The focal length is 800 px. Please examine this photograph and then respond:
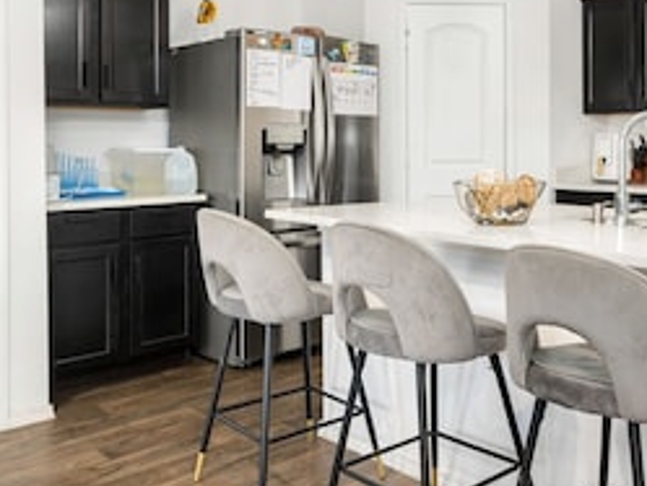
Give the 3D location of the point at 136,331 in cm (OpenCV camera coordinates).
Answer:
(-90, 42, 451)

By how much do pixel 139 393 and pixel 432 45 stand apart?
8.37 feet

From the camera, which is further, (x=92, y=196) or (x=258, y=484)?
(x=92, y=196)

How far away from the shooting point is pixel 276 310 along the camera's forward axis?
8.95 ft

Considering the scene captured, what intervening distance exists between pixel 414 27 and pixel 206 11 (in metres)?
1.24

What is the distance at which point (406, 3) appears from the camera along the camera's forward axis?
4911 millimetres

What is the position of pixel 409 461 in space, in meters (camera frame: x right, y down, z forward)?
(0.34, 0.79, 3.07)

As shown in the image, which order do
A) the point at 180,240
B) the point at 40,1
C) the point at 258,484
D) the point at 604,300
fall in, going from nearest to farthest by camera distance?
the point at 604,300
the point at 258,484
the point at 40,1
the point at 180,240

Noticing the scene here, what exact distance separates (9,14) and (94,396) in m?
1.80

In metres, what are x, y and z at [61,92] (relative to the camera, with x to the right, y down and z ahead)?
(-1.29, -0.79, 4.43)

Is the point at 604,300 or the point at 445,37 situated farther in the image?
the point at 445,37

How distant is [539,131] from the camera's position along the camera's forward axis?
16.2 ft

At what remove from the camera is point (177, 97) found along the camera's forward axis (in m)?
4.92

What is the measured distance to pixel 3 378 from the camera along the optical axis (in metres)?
3.88

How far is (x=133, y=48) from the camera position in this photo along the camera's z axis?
15.2ft

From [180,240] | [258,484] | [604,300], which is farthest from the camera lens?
[180,240]

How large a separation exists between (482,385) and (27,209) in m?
2.22

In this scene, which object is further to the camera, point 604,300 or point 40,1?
point 40,1

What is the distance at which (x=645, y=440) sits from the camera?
215 cm

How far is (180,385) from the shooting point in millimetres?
4324

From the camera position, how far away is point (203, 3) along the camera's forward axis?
5.01 m

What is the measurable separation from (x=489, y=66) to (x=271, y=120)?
57.4 inches

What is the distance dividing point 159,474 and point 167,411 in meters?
0.71
